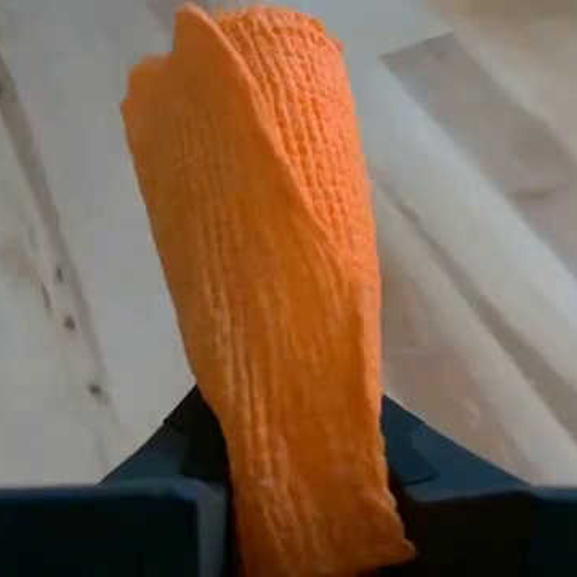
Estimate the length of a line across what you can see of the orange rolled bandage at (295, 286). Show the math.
Physical size ≈ 3.0 cm
Edges: (176, 311), (377, 269)
Size in pixels = √((377 − 176)² + (311 − 269)²) = 205 px
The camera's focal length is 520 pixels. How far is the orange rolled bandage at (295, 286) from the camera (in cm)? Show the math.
Depth = focal length × physical size / size in pixels = 520 × 3.0 / 205 = 7.6 cm
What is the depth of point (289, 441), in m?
0.065
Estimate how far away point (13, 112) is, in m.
0.241
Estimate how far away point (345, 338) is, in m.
0.068
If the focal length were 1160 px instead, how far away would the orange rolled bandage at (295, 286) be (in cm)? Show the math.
Depth = focal length × physical size / size in pixels = 1160 × 3.0 / 205 = 17.0 cm
